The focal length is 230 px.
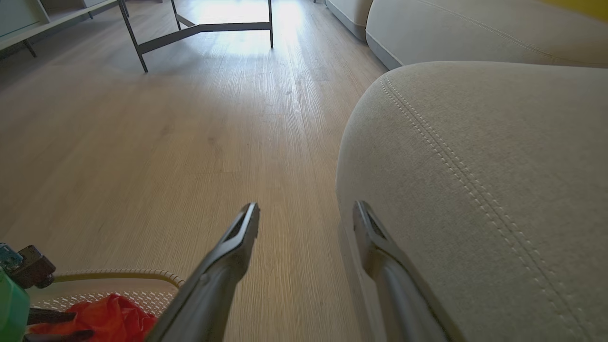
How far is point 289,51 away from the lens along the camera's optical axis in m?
1.35

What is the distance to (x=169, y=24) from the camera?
1.76 m

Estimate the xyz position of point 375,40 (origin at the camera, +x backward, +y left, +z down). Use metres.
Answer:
(-1.178, -0.361, -0.654)

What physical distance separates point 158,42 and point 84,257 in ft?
3.50

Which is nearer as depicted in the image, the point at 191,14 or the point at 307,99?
the point at 307,99

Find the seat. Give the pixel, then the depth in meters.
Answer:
(474, 166), 0.170 meters

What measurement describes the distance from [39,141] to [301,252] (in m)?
0.93

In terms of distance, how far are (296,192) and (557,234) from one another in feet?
1.63

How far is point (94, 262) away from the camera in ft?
1.49

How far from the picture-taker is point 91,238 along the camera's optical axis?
493 mm

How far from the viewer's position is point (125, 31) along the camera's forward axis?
162.9cm

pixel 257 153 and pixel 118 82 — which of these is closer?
pixel 257 153

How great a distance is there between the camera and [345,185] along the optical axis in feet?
1.19

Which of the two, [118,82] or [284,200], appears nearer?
[284,200]

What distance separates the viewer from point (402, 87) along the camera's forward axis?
0.27 meters

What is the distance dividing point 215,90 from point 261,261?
78.4 centimetres

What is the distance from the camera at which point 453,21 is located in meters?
0.67

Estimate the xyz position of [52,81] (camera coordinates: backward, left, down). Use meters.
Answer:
(-1.053, 1.172, -0.418)
